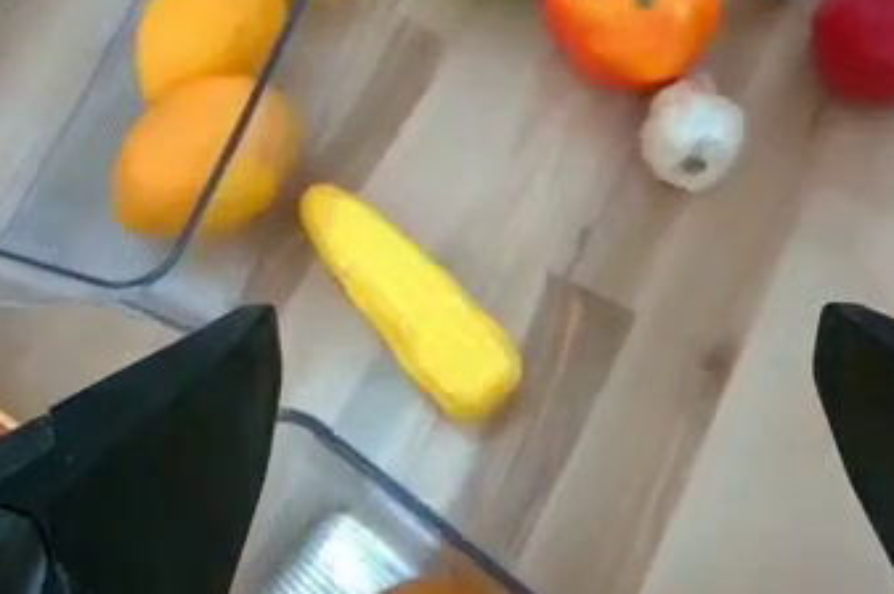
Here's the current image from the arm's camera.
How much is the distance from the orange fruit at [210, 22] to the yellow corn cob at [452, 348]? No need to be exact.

about 172mm

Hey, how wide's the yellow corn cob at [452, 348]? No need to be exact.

about 34mm

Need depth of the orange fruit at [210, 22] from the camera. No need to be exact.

about 364mm

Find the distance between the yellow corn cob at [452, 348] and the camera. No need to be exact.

about 318mm

